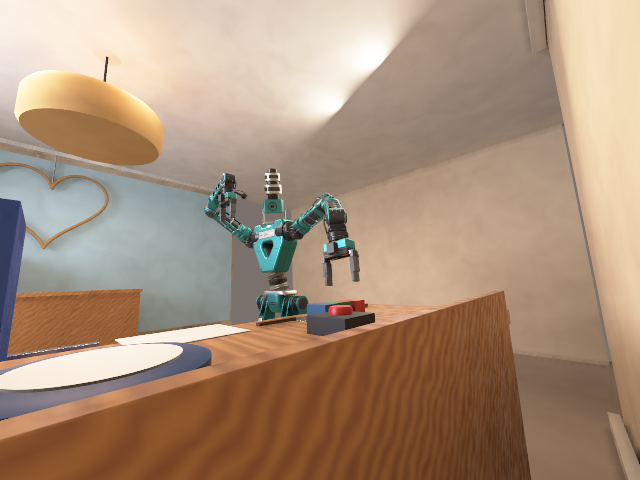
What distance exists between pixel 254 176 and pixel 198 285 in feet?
6.55

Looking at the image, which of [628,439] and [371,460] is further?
[628,439]

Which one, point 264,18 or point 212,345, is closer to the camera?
point 212,345

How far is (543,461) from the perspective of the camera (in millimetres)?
1271

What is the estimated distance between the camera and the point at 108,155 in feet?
6.47

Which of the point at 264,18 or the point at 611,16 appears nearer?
the point at 611,16

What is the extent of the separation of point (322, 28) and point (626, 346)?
7.556 ft

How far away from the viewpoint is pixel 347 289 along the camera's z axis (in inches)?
187.39

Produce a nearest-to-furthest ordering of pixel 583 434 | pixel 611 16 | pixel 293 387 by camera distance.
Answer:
pixel 293 387 < pixel 611 16 < pixel 583 434

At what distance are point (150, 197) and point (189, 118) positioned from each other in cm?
184.2

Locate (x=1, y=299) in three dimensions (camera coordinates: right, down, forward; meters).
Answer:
(-0.880, 0.164, 0.712)

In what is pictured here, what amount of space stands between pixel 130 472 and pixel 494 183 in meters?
4.05

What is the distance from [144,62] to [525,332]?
14.897 ft

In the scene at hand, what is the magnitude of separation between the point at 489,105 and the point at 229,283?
4.43 m

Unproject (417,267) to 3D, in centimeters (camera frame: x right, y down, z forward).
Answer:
(147.9, 41.7, 390.5)

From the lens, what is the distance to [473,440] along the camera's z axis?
22.03 inches

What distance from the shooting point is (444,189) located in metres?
3.74

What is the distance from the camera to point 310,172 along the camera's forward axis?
4028 millimetres

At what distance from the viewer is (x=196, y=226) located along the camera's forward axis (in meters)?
4.31

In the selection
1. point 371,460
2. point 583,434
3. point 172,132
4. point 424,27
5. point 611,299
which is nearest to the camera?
point 371,460

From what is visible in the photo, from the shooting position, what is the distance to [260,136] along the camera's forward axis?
9.823ft

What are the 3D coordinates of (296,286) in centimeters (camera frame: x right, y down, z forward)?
(-52.2, 103.3, 572.0)

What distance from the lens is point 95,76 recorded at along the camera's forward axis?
2069 mm
